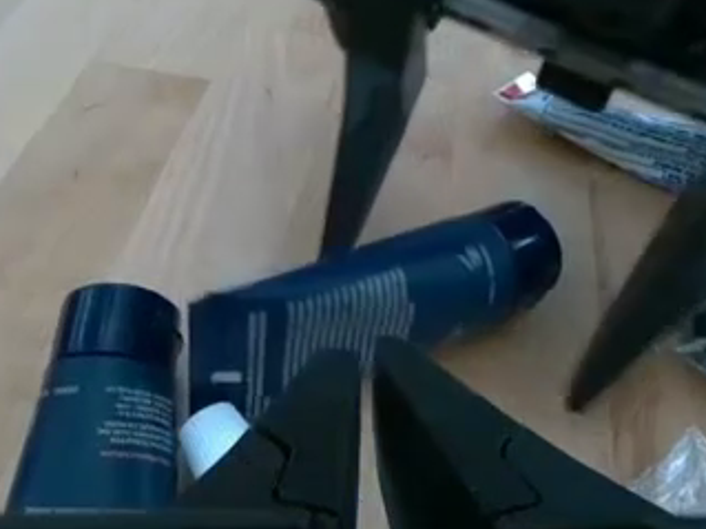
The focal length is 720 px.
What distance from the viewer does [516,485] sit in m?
0.065

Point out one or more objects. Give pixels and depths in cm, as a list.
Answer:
- dark blue tube (377, 306): 16.7 cm

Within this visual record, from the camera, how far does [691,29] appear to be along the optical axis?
0.532 feet

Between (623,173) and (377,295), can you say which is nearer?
(377,295)

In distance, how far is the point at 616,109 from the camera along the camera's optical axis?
0.837 ft

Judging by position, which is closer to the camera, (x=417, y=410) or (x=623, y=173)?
(x=417, y=410)

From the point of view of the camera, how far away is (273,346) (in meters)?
0.156

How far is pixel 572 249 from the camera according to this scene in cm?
22.4

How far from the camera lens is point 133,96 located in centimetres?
25.2

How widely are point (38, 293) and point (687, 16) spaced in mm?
172

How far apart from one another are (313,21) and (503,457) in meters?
0.262

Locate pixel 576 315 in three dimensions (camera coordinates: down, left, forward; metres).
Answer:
(0.014, -0.062, 0.206)

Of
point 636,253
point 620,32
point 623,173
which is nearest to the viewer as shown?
point 620,32

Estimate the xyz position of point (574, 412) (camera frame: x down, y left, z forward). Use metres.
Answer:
(0.037, -0.054, 0.184)

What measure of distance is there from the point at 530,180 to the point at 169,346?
143mm

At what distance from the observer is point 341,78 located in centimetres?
27.4

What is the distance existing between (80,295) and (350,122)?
8.0 centimetres

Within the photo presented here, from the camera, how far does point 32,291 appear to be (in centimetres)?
18.9
